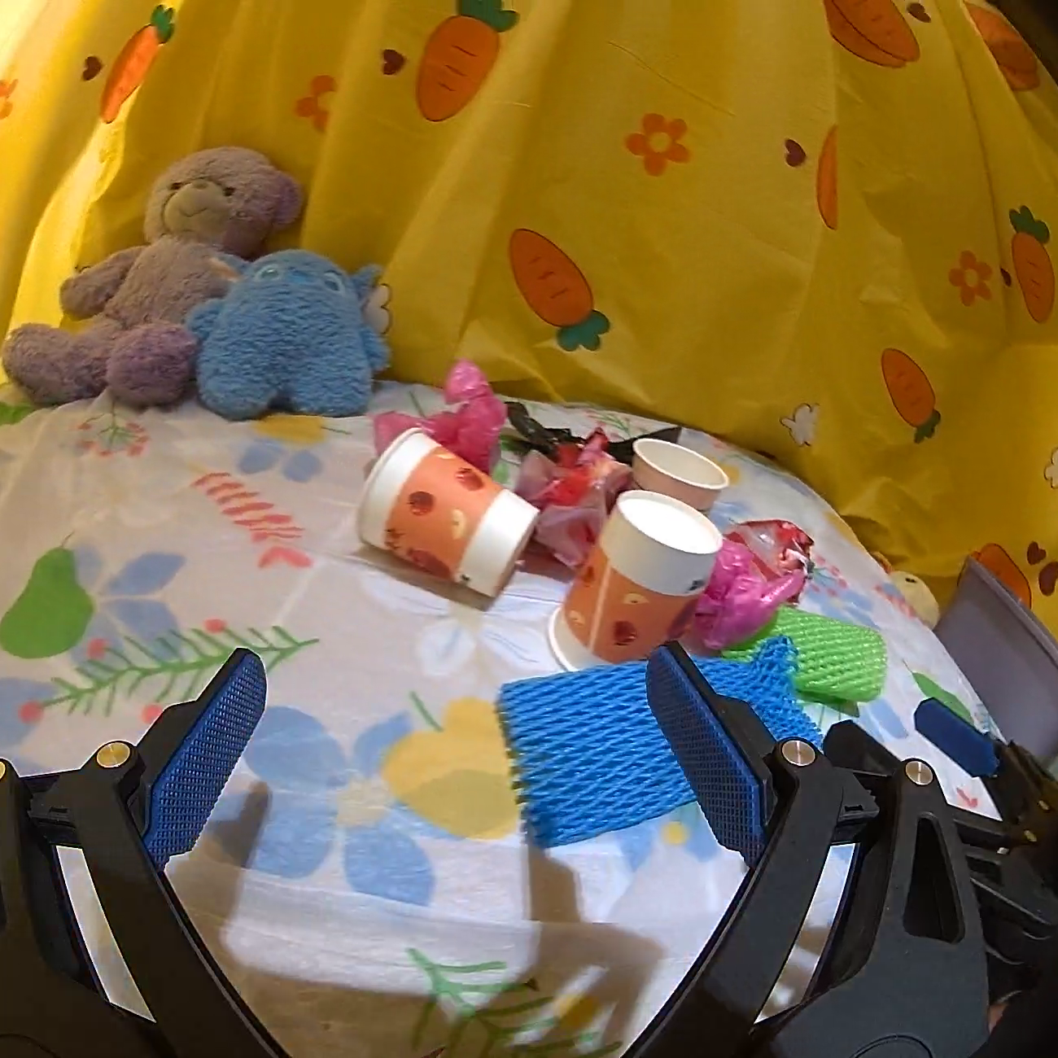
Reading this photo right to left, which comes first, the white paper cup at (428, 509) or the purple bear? The white paper cup.
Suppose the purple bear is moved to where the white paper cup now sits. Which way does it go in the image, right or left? Right.
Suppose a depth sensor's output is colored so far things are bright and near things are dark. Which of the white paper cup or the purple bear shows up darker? The white paper cup.
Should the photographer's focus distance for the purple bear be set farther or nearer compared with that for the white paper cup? Farther.
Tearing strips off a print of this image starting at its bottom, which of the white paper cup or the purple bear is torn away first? The white paper cup.
